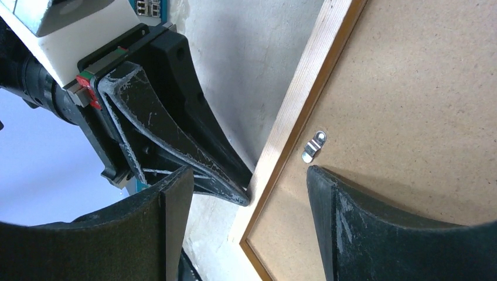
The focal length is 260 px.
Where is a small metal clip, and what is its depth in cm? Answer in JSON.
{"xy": [313, 147], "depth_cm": 14.9}
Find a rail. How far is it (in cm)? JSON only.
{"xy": [299, 94], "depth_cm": 14.3}
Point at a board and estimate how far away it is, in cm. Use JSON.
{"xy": [410, 88], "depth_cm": 10.8}
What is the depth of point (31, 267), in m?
0.045
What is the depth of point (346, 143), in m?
0.134
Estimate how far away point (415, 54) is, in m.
0.104
